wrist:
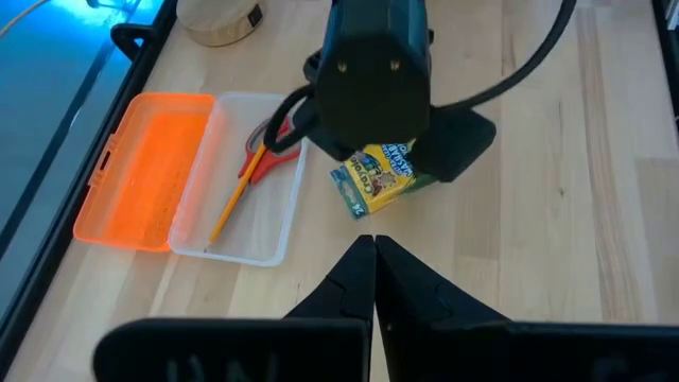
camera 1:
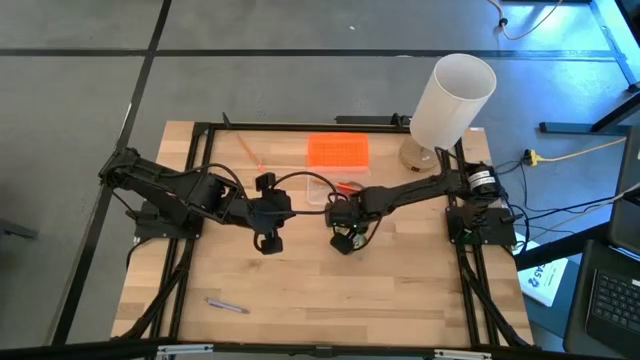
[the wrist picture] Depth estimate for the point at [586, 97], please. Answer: About 41.9cm.
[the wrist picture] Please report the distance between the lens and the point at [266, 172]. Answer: 43.7cm, roughly.
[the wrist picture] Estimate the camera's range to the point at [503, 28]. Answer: The point at [503, 28] sits about 47.8cm away.
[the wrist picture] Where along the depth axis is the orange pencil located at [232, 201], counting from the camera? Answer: The camera is 41.3cm from the orange pencil located at [232, 201].
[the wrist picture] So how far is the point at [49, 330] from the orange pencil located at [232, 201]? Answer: My estimate is 26.2cm.
